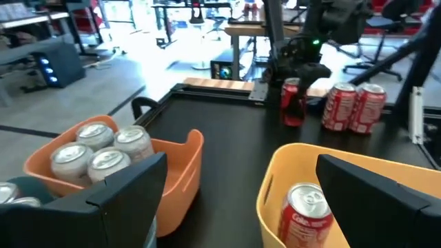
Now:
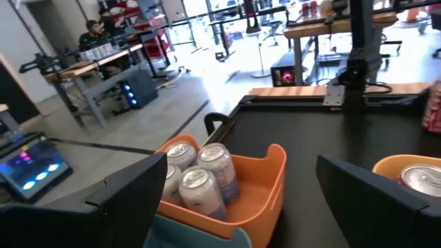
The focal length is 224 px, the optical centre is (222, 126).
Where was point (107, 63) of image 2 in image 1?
[17, 28]
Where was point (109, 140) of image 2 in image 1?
[16, 122]
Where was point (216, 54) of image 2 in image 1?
[157, 40]
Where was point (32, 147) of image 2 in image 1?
out of view
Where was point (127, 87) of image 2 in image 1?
[45, 61]
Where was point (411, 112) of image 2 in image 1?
[317, 112]
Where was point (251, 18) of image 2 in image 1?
[196, 9]
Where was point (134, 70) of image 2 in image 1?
[55, 42]
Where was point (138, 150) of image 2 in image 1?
[54, 135]
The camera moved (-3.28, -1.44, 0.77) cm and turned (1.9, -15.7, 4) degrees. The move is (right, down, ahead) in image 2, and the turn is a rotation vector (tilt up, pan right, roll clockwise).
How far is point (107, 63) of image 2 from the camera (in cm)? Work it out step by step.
Match in image 1: (17, 28)
Lens distortion: small
Corrected for the turn = (17, 28) rotated by (-1.9, 15.7, -4) degrees = (106, 63)
Disparity in x = 106 - 107 = -1 px, too small to triangulate
Depth: about 349.8 cm
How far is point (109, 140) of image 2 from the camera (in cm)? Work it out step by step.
Match in image 1: (16, 122)
Lens distortion: small
Corrected for the turn = (16, 122) rotated by (-1.9, 15.7, -4) degrees = (109, 139)
Disparity in y = 139 - 140 = -1 px, too small to triangulate
Depth: about 286.0 cm
